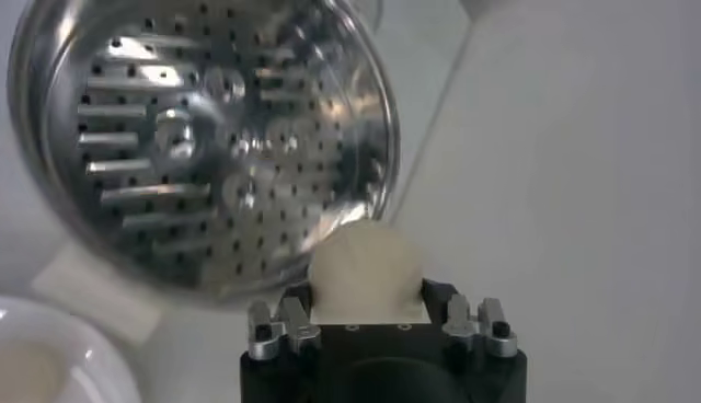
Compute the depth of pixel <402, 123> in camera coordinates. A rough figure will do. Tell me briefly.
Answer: Along the camera's viewing axis, pixel <402, 123> is 26 in out.
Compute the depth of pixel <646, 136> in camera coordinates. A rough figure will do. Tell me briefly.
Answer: Along the camera's viewing axis, pixel <646, 136> is 16 in out.
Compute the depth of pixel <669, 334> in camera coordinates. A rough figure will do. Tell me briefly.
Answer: Along the camera's viewing axis, pixel <669, 334> is 12 in out.
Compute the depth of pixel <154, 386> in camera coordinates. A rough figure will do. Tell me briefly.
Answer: Along the camera's viewing axis, pixel <154, 386> is 17 in out.
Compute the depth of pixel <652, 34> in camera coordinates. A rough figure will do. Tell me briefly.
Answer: Along the camera's viewing axis, pixel <652, 34> is 18 in out.
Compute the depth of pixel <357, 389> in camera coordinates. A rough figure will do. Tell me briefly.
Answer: Along the camera's viewing axis, pixel <357, 389> is 5 in out.
